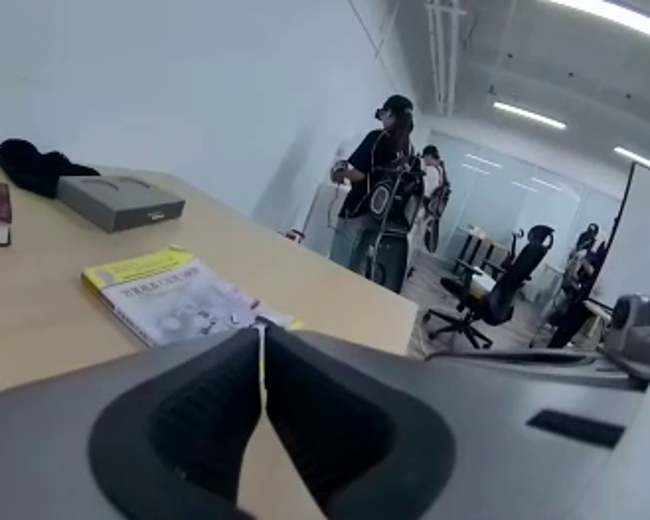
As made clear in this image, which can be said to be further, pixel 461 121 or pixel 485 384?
pixel 461 121

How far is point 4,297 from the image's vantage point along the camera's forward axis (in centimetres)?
22.1

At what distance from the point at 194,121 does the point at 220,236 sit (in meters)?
0.669

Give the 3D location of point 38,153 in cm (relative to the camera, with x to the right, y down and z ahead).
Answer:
(-75.7, -24.6, 53.1)

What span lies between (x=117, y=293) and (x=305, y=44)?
1694 mm

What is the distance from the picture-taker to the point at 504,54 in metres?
3.902

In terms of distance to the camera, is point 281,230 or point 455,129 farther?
point 455,129

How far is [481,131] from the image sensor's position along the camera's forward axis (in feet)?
15.208

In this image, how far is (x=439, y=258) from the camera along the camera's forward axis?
502.3 cm

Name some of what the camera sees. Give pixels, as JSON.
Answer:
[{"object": "ceiling light", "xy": [609, 12]}]

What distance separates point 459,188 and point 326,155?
3.278 meters

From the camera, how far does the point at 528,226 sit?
4673 mm

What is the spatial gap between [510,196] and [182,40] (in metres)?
5.257

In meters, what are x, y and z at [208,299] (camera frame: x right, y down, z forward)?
(-0.162, 0.061, 0.409)

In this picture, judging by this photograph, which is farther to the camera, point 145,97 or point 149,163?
point 149,163

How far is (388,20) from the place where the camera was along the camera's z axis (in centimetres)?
227.3

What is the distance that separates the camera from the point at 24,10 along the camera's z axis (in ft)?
1.050

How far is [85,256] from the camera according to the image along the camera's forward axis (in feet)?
1.194
